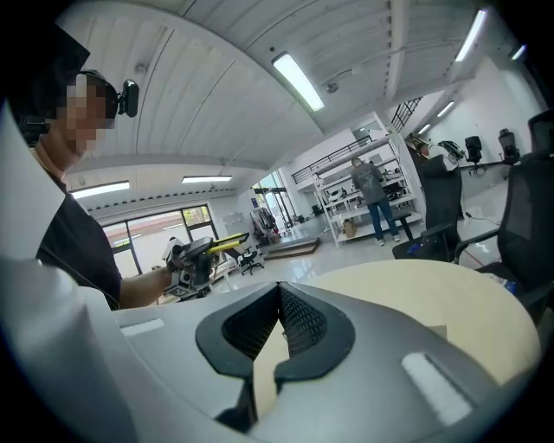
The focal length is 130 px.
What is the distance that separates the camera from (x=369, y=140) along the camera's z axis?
22.199ft

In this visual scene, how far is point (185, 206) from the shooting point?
12.511 feet

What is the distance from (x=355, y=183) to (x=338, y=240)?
4.412ft

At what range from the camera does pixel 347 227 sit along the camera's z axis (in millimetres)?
2627

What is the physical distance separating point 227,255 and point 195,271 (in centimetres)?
468.8

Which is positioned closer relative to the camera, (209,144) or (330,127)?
(209,144)

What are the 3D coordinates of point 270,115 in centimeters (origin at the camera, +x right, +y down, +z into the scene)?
(-12.6, -188.7, 197.4)

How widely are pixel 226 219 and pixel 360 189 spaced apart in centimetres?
383.3

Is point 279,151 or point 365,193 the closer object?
point 365,193

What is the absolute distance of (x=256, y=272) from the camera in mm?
3484

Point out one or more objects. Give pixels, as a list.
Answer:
- pale desk [433, 294]

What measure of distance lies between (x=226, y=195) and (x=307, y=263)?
3.828 metres

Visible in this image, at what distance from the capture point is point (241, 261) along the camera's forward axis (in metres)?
3.471

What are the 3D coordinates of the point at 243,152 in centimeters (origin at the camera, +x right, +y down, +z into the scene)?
(-81.0, -162.7, 287.2)

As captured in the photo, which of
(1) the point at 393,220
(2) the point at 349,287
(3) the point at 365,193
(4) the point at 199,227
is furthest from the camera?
(4) the point at 199,227

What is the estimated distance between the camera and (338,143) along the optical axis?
676.0 centimetres

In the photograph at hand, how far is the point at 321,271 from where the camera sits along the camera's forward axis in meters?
2.281

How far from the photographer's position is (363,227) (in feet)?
9.437
